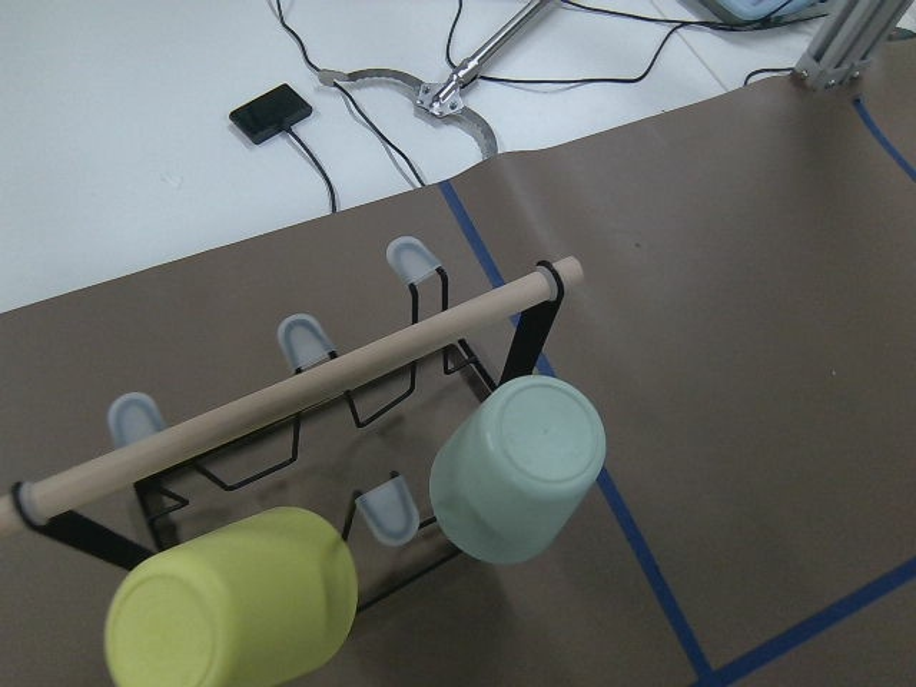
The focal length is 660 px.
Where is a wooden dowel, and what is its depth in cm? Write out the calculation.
Location: (299, 387)
Edges: (26, 507), (552, 286)
Apparent size = √((552 - 26)² + (507 - 286)²) = 571 px
True size ≈ 22.1 cm
Depth = focal length × true size / apparent size = 660 × 22.1 / 571 = 25.5 cm
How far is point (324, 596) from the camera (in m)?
0.281
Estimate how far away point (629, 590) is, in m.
0.412
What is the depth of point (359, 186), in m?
0.665
